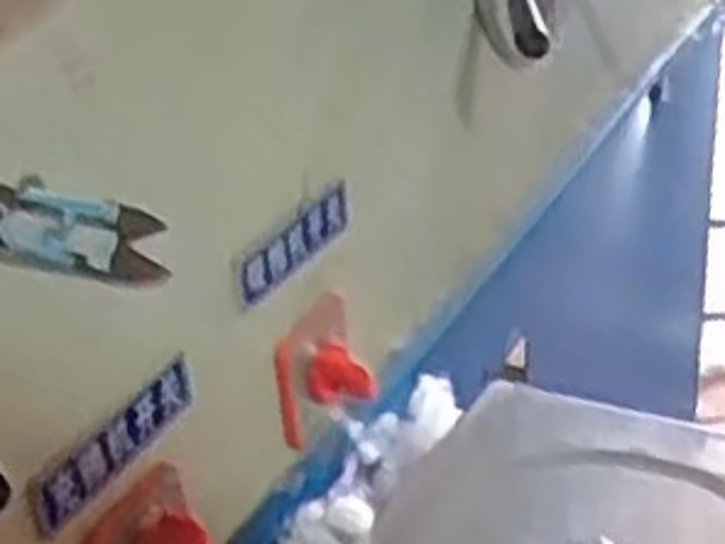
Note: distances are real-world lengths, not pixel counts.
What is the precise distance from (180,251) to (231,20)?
0.10 metres

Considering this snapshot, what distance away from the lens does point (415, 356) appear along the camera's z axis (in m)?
0.84

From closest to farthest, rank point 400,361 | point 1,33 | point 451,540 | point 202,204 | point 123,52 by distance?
point 1,33, point 123,52, point 202,204, point 451,540, point 400,361

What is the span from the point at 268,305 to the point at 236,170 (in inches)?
2.62

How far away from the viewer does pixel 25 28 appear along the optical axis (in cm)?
52.0

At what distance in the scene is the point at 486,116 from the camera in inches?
35.72

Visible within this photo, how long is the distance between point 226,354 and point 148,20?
0.534ft

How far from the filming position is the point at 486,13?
87.2cm

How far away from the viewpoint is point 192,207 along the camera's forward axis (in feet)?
2.08

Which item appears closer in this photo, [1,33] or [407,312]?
[1,33]

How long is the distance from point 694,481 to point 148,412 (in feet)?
0.88

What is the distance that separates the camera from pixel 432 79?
85.5 cm

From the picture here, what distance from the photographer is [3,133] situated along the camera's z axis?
521 millimetres

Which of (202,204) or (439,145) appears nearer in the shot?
(202,204)

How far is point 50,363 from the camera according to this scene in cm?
55.5

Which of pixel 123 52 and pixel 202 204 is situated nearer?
pixel 123 52

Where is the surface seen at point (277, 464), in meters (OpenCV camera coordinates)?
(-0.041, 0.094, 0.732)

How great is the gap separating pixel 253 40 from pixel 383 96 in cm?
15.3

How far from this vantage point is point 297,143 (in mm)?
721

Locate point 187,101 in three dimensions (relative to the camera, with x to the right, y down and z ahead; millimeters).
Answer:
(-71, -69, 624)

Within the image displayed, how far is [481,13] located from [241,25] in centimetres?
24.4

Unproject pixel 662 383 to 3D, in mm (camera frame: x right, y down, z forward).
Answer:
(311, 115, 1530)

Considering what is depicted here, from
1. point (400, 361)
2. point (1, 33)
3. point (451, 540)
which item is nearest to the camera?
point (1, 33)
